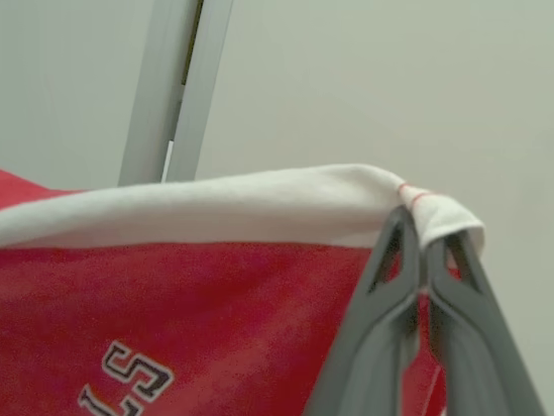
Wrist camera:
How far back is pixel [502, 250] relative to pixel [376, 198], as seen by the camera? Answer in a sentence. Taking pixel [376, 198] as the reference, pixel [502, 250] is farther away by 361 mm.
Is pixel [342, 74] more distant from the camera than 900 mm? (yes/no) No
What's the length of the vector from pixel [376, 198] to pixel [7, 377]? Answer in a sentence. Pixel [7, 377] lies at a distance from pixel [376, 198] of about 115 mm.
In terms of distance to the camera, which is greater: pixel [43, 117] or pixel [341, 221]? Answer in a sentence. Out of pixel [43, 117] and pixel [341, 221], the one further from the camera is pixel [43, 117].
